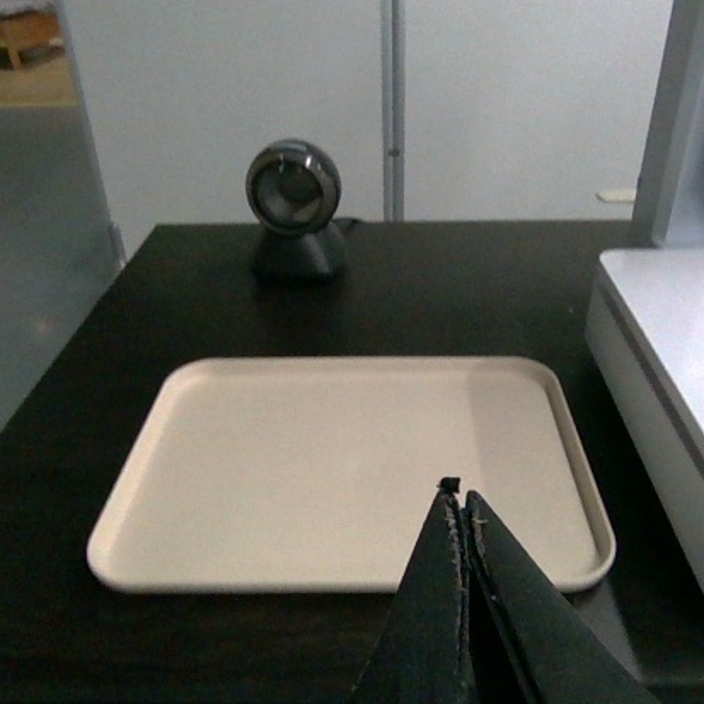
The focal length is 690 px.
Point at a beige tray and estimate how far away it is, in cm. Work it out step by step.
Location: (278, 474)
Endpoints: (121, 474), (590, 474)
Size in the image = 590 - 121 = 469 px
Physical size ≈ 30.1 cm
Distance = focal length · physical size / size in the image = 690 · 30.1 / 469 = 44.3 cm
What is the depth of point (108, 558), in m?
0.393
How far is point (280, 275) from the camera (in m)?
0.682
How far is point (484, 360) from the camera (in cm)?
55.0
